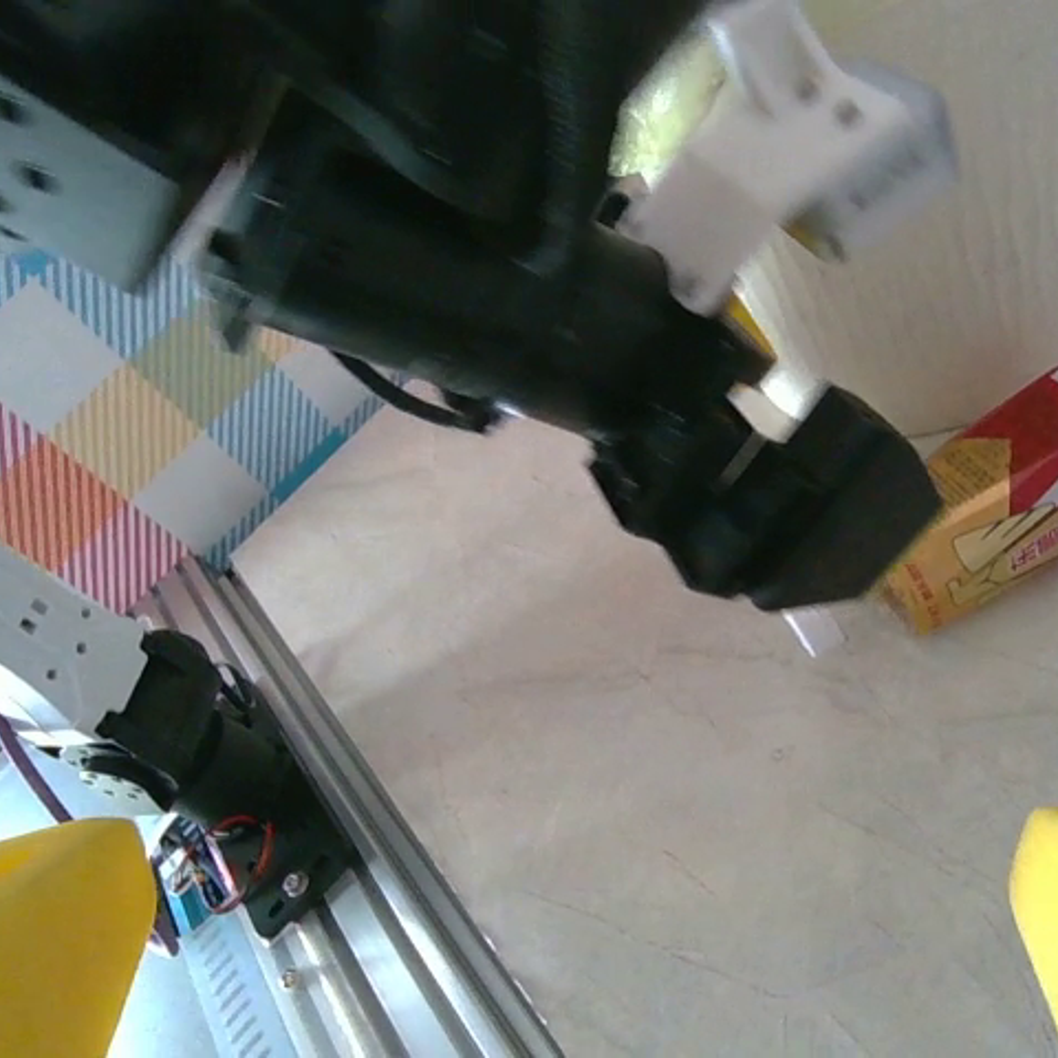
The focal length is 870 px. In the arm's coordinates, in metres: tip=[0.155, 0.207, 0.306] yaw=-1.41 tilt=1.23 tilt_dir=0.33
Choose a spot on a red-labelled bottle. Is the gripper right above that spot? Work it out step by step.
Red-labelled bottle: at (1039, 497)
Spot straight below the gripper: below the picture
Offset right in the picture ≈ 0.104 m
Offset up in the picture ≈ 0.219 m
Picture right, in the arm's axes = (cos(yaw), sin(yaw)) = (cos(-1.41), sin(-1.41)) = (0.160, -0.987)
Picture up, in the arm's axes = (-sin(yaw), cos(yaw)) = (0.987, 0.160)
Move = offset right × picture right + offset up × picture up = 0.104 × (0.160, -0.987) + 0.219 × (0.987, 0.160) = (0.233, -0.068) m
Target = tip + move = (0.155, 0.207) + (0.233, -0.068) = (0.388, 0.139) m
Length of the move = √(0.233² + (-0.068)²) = 0.243 m
Lined up (within 0.02 m)? 0.243 ≥ 0.02, so no
